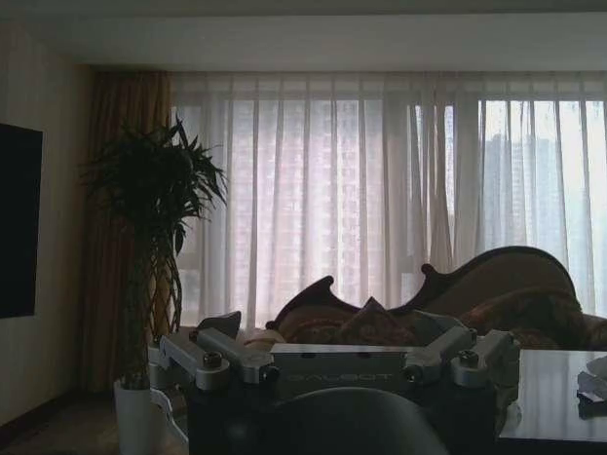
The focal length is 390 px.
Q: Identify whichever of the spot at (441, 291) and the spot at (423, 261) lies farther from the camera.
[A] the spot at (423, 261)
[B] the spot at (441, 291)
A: A
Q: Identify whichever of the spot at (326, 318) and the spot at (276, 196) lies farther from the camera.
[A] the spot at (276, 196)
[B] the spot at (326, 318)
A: A
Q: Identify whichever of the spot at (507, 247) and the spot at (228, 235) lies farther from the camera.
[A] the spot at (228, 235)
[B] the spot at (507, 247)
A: A
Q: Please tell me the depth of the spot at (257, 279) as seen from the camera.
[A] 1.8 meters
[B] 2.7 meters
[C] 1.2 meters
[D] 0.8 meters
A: B
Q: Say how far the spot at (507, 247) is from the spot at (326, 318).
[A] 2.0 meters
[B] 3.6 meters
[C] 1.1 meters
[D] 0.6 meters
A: C
